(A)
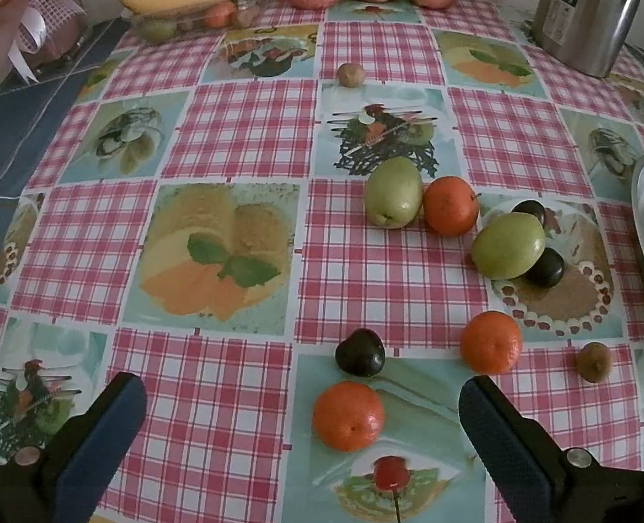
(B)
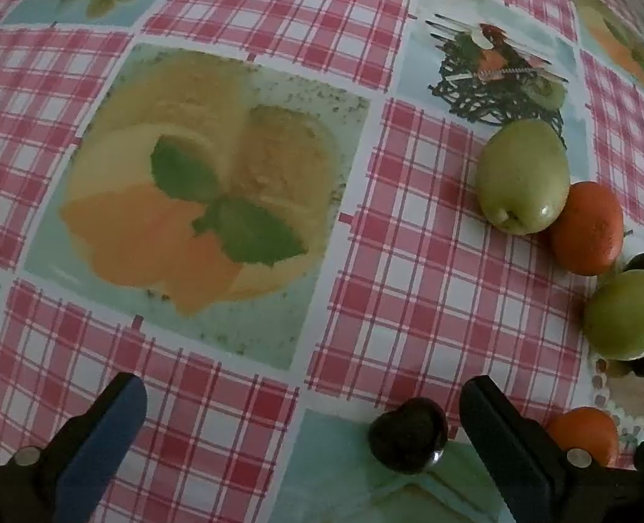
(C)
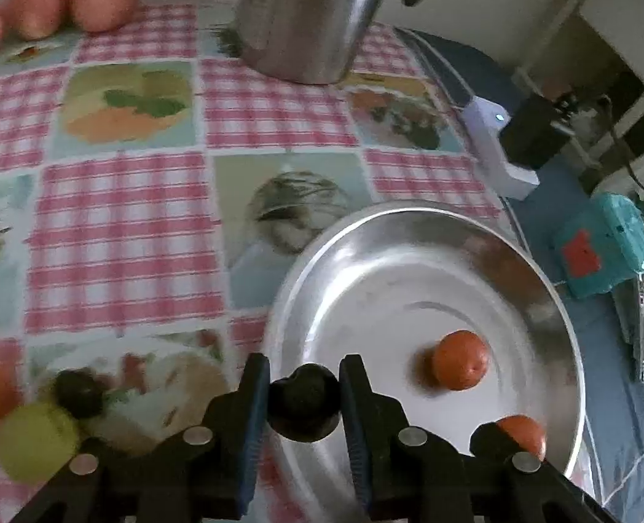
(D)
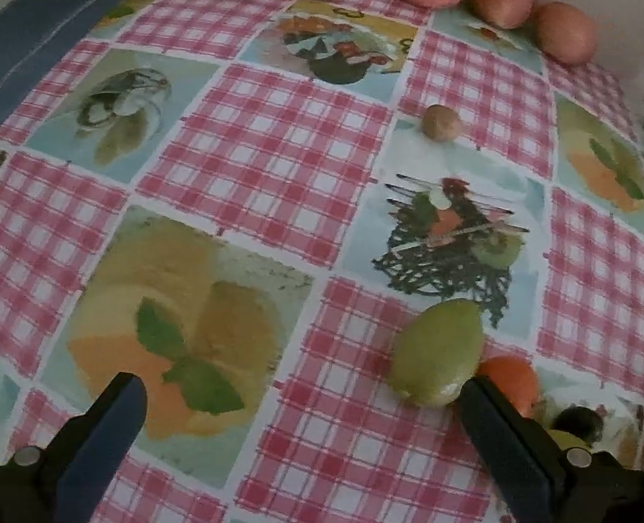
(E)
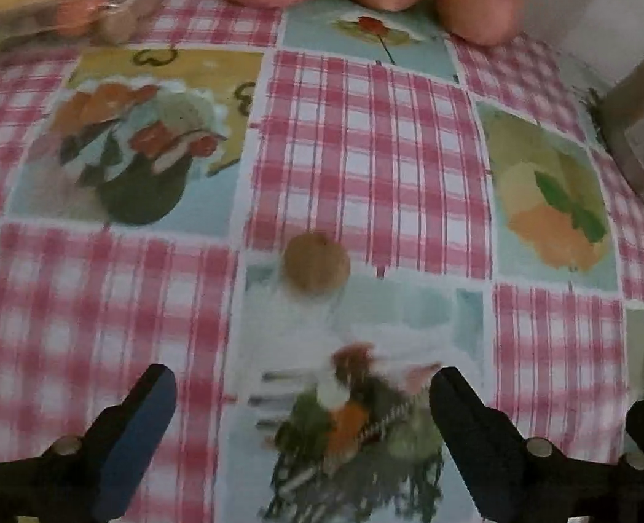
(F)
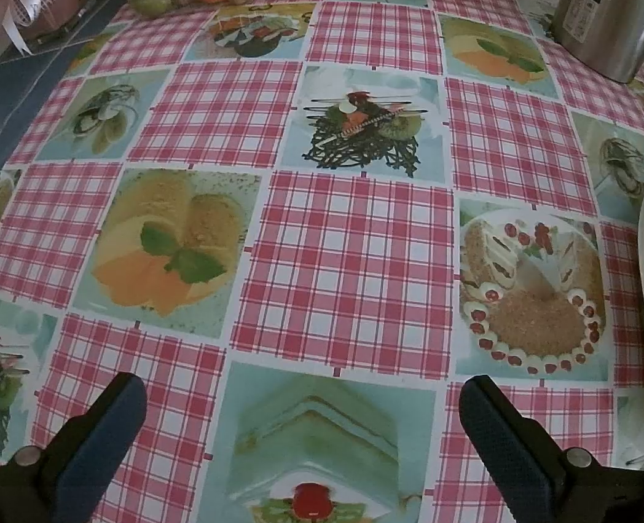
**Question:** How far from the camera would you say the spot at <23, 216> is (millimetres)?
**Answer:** 254 mm

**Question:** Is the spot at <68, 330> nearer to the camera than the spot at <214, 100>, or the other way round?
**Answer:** The spot at <68, 330>

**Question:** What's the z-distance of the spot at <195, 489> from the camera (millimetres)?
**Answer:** 169 mm

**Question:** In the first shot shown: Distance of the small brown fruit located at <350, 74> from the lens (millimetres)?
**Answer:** 313 mm

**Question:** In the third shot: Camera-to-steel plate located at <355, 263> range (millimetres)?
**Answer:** 239 mm

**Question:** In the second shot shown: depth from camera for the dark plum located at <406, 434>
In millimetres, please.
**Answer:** 111 mm

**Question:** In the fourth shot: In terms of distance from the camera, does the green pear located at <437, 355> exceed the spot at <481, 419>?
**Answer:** Yes

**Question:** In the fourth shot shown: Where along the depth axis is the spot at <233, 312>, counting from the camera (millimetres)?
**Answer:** 182 mm

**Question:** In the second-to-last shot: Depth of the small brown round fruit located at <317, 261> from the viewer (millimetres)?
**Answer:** 143 mm

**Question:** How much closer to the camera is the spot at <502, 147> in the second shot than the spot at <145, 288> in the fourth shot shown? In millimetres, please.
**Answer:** 57 mm

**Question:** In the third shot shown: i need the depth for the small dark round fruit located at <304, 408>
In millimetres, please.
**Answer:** 111 mm

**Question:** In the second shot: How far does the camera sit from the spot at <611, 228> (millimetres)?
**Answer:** 118 mm

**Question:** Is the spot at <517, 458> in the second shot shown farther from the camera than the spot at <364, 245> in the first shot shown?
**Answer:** No

